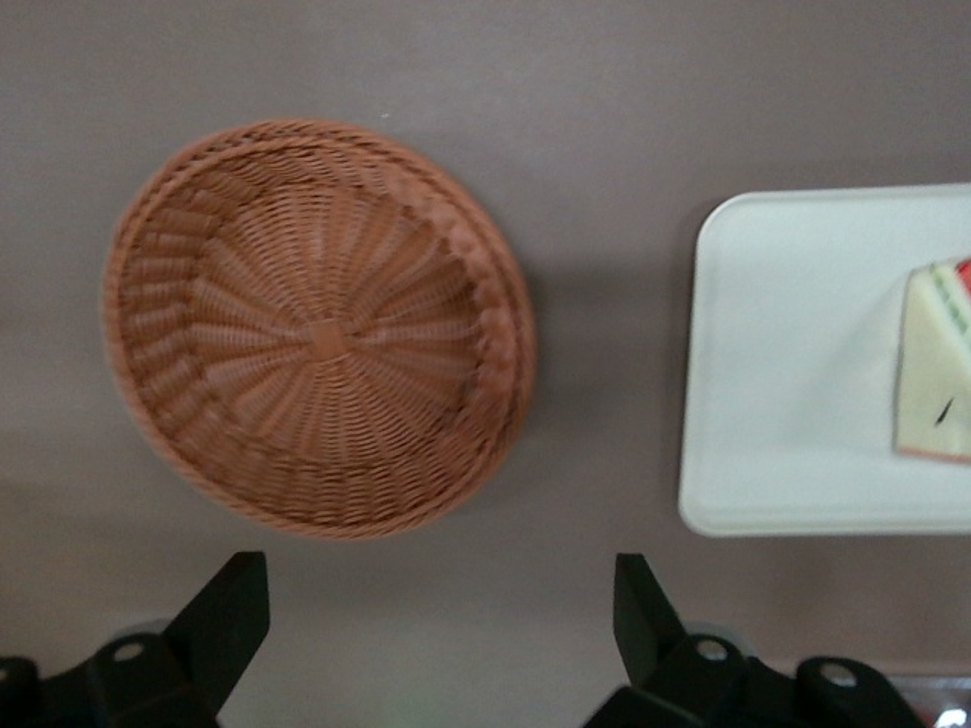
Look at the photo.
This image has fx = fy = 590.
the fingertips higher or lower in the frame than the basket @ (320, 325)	Lower.
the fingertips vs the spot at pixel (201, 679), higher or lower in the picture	Higher.
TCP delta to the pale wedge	Right: 0.340m; up: 0.012m; forward: 0.270m.
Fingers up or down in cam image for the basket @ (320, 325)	Up.
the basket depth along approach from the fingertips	0.279m.
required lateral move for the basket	Left.
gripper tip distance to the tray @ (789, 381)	0.367m.
